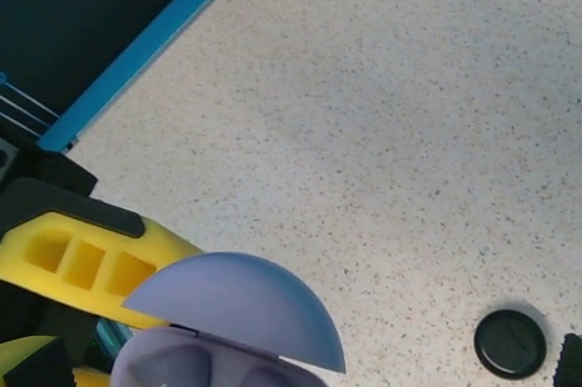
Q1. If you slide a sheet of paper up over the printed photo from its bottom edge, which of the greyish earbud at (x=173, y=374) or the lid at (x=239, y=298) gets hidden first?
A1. the greyish earbud

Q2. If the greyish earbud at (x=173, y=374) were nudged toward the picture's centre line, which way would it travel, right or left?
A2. right

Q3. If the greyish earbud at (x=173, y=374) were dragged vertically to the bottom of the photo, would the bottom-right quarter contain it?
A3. no

